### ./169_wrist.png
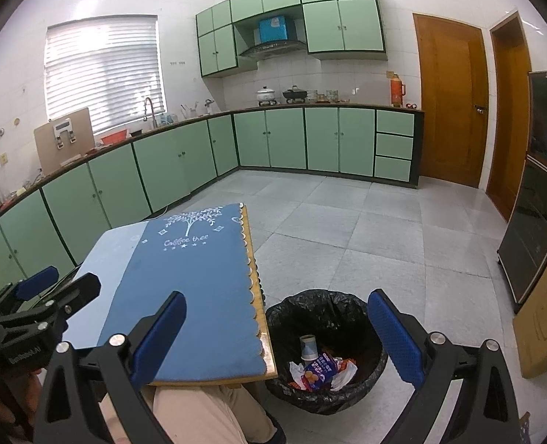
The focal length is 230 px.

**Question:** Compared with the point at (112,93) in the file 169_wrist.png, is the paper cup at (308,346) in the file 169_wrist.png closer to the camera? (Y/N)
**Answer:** Y.

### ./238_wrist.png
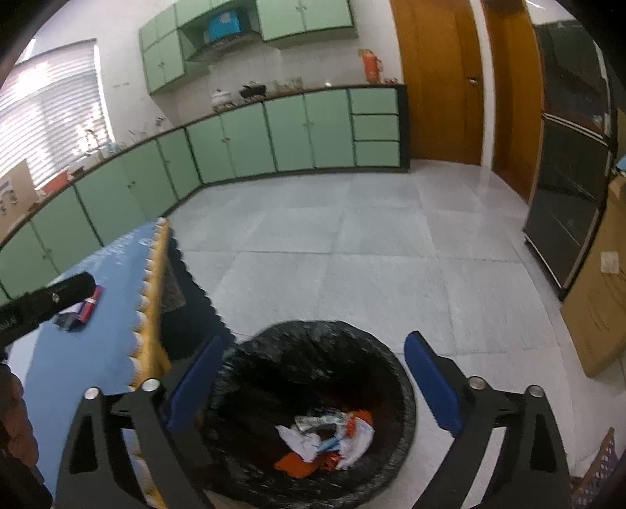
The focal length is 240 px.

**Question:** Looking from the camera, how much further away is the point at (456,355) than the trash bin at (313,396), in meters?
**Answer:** Approx. 0.15 m.

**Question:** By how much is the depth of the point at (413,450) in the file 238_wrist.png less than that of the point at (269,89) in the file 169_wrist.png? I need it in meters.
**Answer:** 2.00 m.

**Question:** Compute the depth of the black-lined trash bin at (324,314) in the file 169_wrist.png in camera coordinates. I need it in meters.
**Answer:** Approx. 0.61 m.

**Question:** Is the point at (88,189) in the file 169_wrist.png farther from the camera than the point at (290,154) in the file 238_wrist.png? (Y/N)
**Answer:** N.

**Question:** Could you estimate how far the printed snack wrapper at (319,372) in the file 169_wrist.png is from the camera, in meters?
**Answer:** Approx. 0.56 m.

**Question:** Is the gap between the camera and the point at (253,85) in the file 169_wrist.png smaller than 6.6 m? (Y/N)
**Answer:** Y.

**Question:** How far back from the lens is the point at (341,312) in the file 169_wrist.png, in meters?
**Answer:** Approx. 0.60 m.

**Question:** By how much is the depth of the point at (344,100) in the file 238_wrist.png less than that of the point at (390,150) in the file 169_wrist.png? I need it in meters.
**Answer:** 0.31 m.

